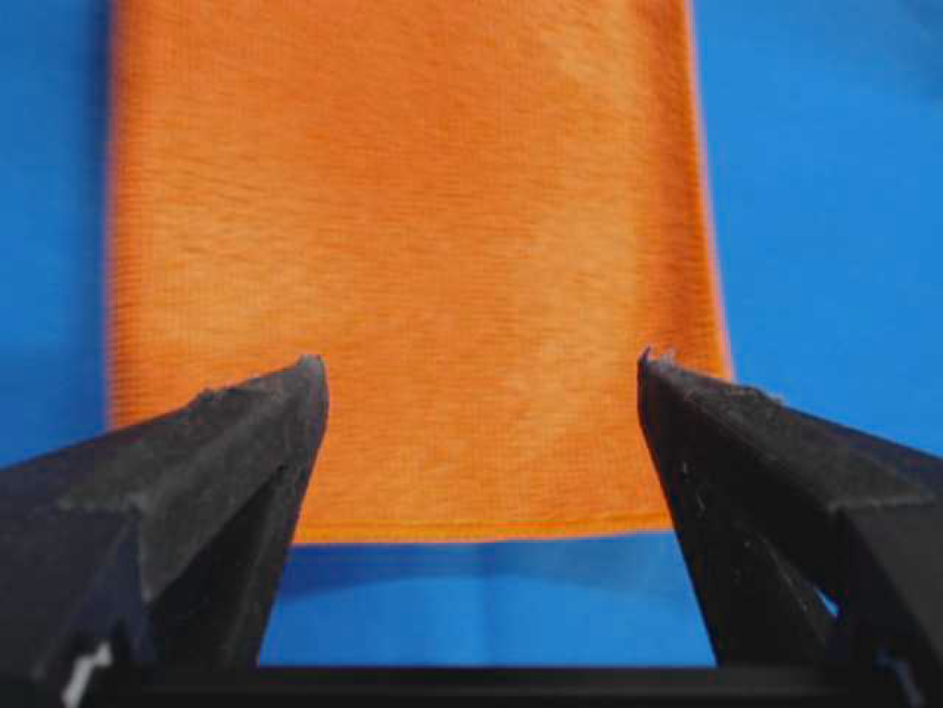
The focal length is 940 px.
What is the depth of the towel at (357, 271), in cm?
24.2
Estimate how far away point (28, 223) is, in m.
0.22
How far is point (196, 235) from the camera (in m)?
0.22
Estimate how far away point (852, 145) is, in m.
0.28
